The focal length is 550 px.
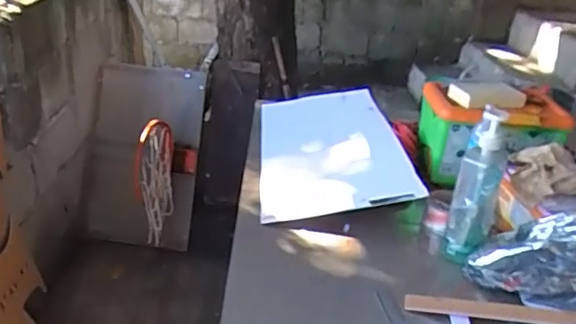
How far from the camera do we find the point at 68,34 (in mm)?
2301

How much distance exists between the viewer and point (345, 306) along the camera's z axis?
2.940 ft

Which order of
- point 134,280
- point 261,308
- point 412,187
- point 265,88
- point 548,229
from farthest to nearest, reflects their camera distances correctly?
1. point 265,88
2. point 134,280
3. point 412,187
4. point 548,229
5. point 261,308

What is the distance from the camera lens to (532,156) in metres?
1.084

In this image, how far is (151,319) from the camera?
6.545ft

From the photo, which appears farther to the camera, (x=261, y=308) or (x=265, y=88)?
(x=265, y=88)

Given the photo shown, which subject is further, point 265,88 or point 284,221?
point 265,88

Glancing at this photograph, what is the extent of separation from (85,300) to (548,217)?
1592 mm

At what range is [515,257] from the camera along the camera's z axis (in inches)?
37.13

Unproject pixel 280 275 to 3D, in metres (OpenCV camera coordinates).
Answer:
(-0.014, 0.197, 0.960)

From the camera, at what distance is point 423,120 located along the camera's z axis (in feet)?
4.546

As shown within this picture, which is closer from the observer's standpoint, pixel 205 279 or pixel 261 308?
pixel 261 308

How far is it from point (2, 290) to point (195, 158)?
3.196ft

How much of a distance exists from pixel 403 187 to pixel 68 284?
55.00 inches

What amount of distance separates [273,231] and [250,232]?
0.046m

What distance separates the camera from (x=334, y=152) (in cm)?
132.3

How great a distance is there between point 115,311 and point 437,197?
1.330m

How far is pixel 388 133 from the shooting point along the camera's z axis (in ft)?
4.372

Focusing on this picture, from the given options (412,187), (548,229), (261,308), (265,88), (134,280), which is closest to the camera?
(261,308)

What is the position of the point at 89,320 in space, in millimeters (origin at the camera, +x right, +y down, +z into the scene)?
(-704, 562, 1944)

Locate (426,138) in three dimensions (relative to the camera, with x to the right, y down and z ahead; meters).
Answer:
(0.334, -0.057, 1.349)

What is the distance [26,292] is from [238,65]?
4.050 feet

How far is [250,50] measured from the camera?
2.556 metres
